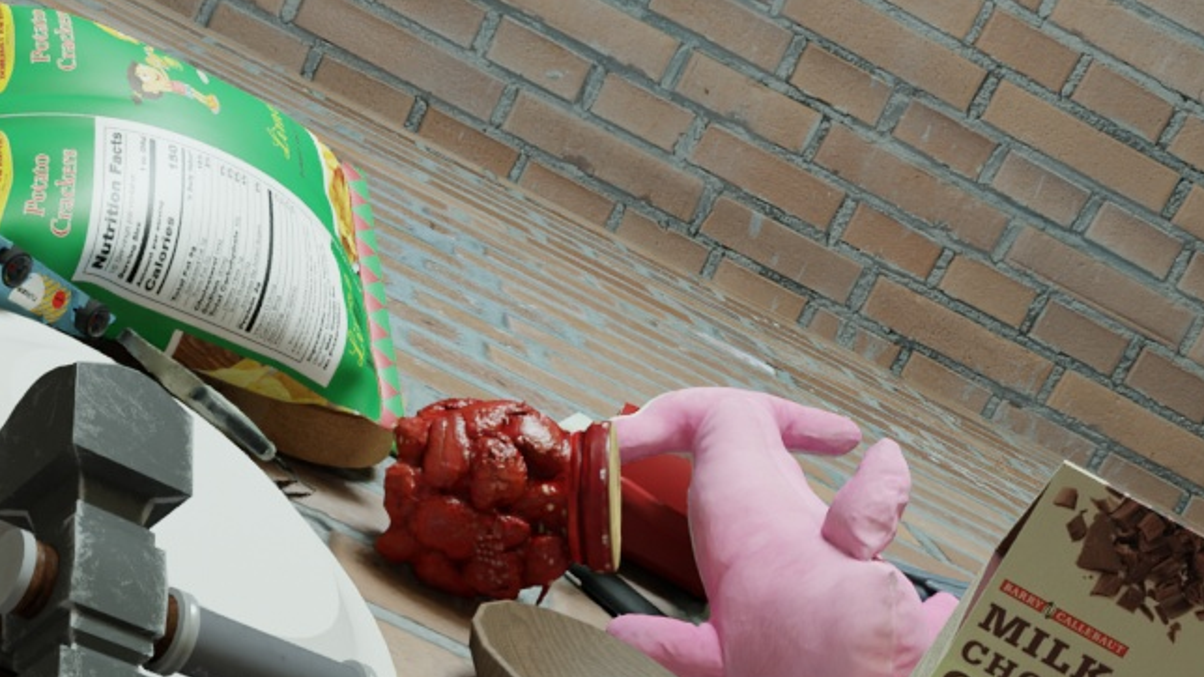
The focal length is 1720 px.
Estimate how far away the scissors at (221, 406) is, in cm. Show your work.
Edge pixels: (122, 329), (309, 491)
Actual size across the line of sight ≈ 10.9 cm
Size in pixels = √((309 − 122)² + (491 − 329)²) = 247 px
Depth = focal length × actual size / size in pixels = 1720 × 10.9 / 247 = 75.9 cm
